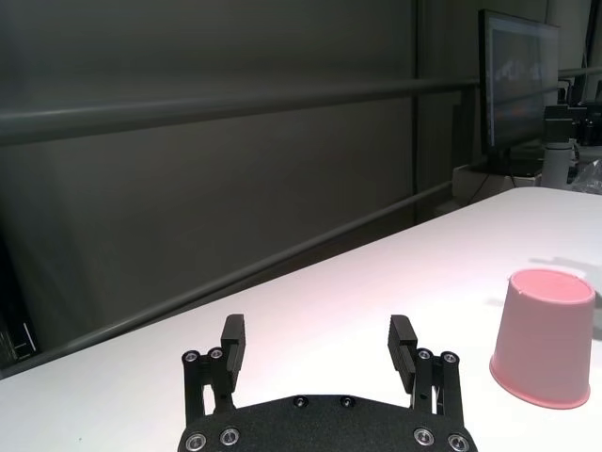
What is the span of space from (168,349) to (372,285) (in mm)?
242

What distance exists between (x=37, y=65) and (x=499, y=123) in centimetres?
108.8

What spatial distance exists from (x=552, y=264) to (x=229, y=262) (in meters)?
0.740

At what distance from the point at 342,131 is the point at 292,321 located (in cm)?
90.8

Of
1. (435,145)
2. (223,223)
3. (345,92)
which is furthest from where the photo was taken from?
(435,145)

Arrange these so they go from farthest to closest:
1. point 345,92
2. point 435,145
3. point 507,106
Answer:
point 435,145, point 507,106, point 345,92

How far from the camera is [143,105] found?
22.65 inches

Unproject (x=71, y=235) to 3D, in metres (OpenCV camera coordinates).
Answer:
(-0.451, 0.021, 0.730)

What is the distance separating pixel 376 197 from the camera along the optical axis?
1.380 m

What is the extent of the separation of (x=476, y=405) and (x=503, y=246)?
32.1 centimetres

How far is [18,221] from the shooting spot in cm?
67.7

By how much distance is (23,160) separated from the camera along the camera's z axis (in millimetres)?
658

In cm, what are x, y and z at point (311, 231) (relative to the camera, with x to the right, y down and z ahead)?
(4.5, 1.9, 119.2)

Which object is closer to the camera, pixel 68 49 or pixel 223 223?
pixel 68 49

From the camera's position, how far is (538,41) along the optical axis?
1176 mm

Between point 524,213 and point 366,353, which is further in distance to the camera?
point 524,213

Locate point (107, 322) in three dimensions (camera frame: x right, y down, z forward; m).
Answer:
(-0.422, 0.215, 0.811)

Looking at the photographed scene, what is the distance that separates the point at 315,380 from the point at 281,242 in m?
0.811

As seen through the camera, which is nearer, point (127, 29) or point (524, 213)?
point (524, 213)

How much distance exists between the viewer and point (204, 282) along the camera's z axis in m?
0.961

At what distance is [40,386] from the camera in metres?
0.330

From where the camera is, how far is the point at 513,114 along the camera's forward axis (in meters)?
1.082

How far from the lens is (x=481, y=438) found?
0.246 m
